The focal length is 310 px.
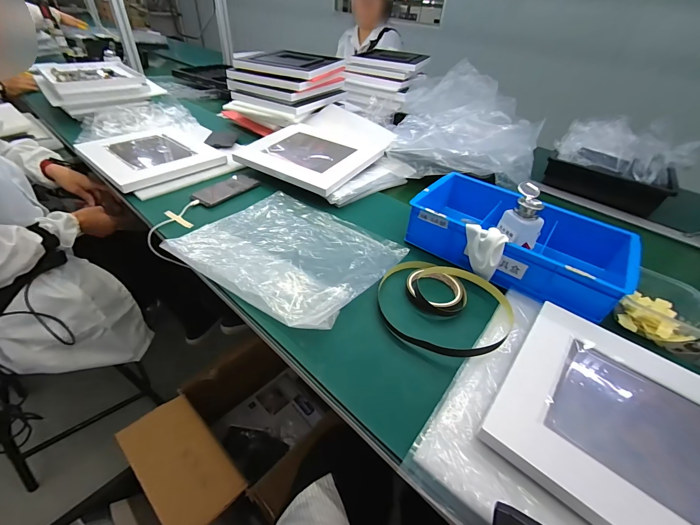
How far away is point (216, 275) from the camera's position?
1.620 ft

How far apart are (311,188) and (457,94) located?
0.735 meters

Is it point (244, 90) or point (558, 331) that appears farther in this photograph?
point (244, 90)

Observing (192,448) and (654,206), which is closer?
(192,448)

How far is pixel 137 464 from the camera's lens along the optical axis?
63.9 centimetres

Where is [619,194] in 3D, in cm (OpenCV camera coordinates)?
(78.2, -19.9, 91.4)

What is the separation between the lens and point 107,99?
96.6cm

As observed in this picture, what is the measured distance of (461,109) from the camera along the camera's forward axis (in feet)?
3.535

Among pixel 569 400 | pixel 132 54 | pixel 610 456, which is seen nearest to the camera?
pixel 610 456

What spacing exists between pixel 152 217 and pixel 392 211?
0.489 meters

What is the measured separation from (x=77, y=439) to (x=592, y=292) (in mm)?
1377

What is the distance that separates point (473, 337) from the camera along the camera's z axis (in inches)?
17.28

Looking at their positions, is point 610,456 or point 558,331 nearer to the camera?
point 610,456

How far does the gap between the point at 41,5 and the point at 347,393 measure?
5.703 feet

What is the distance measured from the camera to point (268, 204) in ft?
2.260

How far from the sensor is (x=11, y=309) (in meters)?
0.642

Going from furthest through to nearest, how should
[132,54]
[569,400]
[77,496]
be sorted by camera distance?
[132,54], [77,496], [569,400]

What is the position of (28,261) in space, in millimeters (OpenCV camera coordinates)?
(-643, -3, 628)

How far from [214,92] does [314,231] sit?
1.028m

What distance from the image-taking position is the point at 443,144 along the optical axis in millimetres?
870

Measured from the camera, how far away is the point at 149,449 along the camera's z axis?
0.665 m

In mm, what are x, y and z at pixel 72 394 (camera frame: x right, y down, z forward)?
(-898, 427, 1019)

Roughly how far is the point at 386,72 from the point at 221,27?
89.2cm
